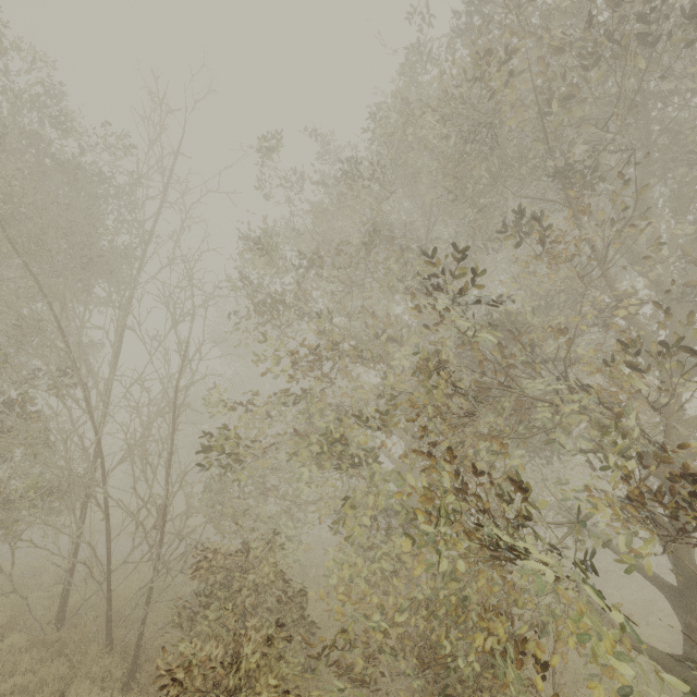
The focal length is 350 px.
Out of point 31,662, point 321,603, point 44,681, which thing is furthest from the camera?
point 321,603

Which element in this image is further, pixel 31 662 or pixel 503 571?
pixel 31 662

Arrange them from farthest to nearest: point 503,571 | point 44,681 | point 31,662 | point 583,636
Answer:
point 31,662 > point 44,681 > point 503,571 > point 583,636

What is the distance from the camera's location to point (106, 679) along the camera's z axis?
6340mm

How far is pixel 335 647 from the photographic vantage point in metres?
4.79

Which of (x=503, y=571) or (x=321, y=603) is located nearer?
(x=503, y=571)

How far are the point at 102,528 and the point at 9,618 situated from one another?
27.2ft

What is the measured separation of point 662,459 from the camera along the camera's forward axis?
131 inches

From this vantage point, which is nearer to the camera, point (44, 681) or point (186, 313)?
point (44, 681)

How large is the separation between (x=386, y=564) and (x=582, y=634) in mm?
3924

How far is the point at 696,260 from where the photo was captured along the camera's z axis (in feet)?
17.2

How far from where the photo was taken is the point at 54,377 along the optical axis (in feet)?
22.4

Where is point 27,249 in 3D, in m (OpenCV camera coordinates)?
(-6.06, -1.86, 6.59)

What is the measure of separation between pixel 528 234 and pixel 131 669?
10.3 meters

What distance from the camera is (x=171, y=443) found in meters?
7.68

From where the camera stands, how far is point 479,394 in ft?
16.9

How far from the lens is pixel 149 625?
26.7ft

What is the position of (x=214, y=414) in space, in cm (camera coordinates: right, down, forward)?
(-285, 139, 738)

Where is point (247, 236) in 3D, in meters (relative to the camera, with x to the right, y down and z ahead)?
(-2.39, -2.65, 8.26)

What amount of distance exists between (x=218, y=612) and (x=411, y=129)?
923 centimetres

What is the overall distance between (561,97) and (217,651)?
8.53 metres

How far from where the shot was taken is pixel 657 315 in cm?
665

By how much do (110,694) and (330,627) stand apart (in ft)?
16.0
